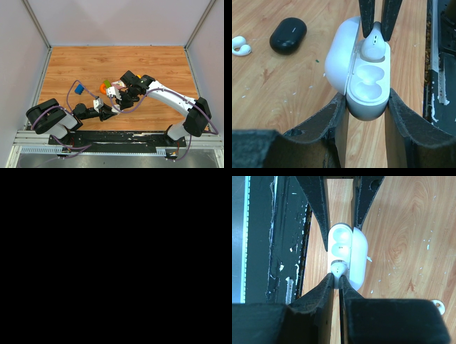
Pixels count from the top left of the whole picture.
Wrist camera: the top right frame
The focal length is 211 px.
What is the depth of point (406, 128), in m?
0.083
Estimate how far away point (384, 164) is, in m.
0.219
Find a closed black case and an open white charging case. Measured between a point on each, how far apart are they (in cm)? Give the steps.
Closed black case: pixel (288, 35), depth ≈ 27.9 cm
Open white charging case: pixel (367, 82), depth ≈ 11.9 cm
Difference in the image plane ≈ 11.8 cm
Depth difference = 27.9 - 11.9 = 16.0 cm
Distance = √(difference in the image plane² + depth difference²) = √(11.8² + 16.0²) = 19.9 cm
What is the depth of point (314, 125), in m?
0.081
